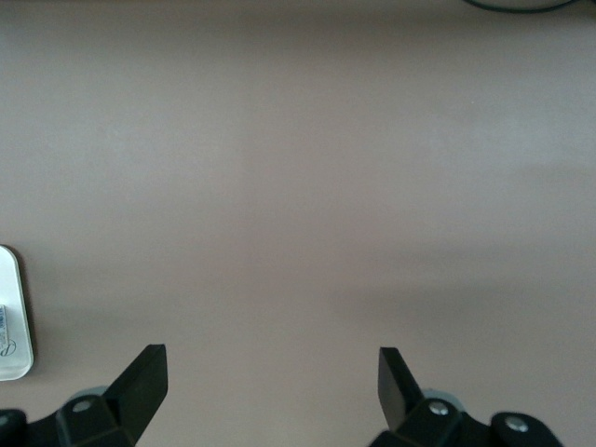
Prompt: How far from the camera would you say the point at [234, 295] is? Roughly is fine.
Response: Approximately 23 inches.

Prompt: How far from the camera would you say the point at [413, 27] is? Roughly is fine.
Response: Approximately 21 inches.

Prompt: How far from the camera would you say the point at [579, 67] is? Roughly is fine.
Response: Approximately 22 inches.

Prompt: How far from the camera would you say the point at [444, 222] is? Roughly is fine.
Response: Approximately 22 inches.

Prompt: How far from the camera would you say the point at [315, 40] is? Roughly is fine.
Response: Approximately 21 inches.

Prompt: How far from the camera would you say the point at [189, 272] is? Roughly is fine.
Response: Approximately 22 inches.

